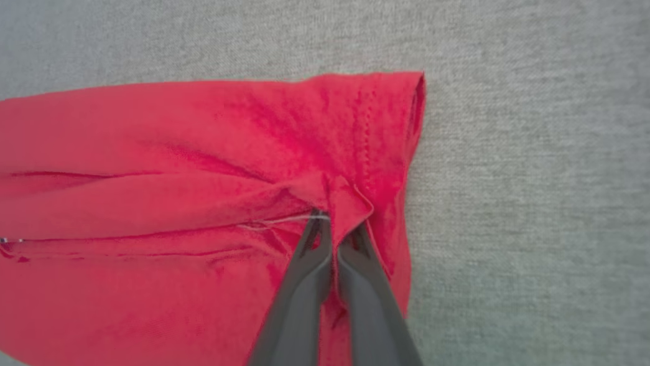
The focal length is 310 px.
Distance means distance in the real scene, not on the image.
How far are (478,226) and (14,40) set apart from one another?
1.058ft

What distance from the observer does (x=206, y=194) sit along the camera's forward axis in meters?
0.115

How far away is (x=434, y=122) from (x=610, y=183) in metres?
0.050

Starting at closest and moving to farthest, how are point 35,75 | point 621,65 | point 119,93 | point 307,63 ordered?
point 621,65, point 307,63, point 119,93, point 35,75

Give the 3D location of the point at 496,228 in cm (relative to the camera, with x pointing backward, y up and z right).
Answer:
(-8.9, -1.3, 5.0)

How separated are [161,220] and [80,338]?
0.252ft

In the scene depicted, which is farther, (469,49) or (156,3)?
(156,3)

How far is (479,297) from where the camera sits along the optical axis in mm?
89

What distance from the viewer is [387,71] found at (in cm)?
10.5

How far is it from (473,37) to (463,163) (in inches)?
1.63

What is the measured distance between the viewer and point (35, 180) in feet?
0.512

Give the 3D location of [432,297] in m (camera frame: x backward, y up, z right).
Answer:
(-0.094, -0.035, 0.033)

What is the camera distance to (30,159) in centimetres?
15.0

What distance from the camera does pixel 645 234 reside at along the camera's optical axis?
0.077 m

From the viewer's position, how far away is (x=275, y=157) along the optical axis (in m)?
0.108

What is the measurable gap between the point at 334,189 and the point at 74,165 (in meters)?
0.127

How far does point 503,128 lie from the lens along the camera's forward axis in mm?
91

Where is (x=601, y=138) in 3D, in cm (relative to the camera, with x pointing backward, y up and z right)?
(-8.2, 1.2, 7.7)

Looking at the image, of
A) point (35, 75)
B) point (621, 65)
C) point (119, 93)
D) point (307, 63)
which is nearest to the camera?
point (621, 65)

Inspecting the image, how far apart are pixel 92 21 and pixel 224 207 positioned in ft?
0.519

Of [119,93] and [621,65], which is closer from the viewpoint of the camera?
[621,65]

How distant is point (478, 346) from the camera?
88mm

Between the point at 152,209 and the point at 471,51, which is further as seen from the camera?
the point at 152,209
